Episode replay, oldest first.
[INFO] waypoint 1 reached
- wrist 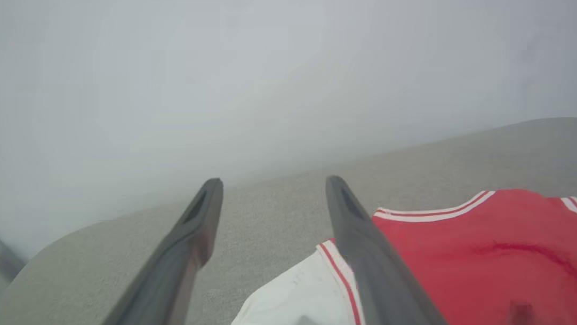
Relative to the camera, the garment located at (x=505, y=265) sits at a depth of 20 cm.
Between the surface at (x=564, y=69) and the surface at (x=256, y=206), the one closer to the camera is the surface at (x=256, y=206).
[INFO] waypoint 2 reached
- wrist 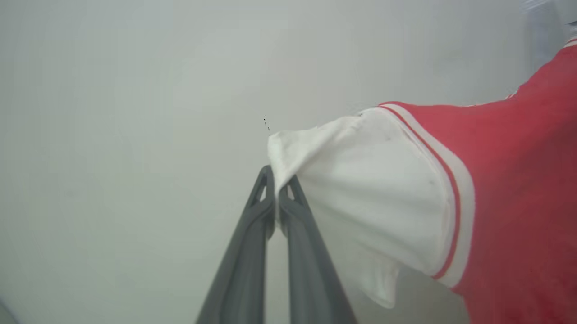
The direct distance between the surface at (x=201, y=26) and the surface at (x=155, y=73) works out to 12 cm.
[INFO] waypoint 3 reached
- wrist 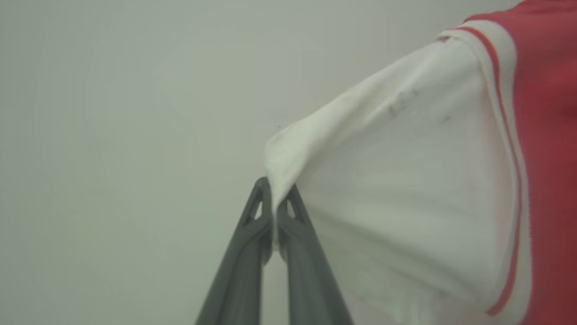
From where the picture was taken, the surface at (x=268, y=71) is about 36 cm away.
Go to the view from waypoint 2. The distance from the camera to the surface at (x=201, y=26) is 40 cm.
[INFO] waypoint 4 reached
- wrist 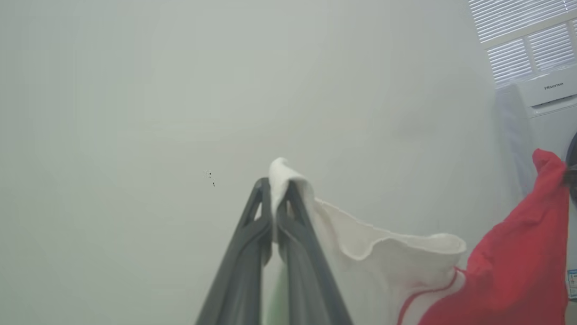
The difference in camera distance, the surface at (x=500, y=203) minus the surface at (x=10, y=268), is 49 cm.
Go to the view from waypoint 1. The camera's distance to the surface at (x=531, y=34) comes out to 62 cm.
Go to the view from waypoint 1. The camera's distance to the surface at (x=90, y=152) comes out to 53 cm.
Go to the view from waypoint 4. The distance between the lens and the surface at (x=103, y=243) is 54 cm.
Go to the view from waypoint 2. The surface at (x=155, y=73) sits 39 cm from the camera.
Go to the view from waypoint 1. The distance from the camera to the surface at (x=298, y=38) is 52 cm.
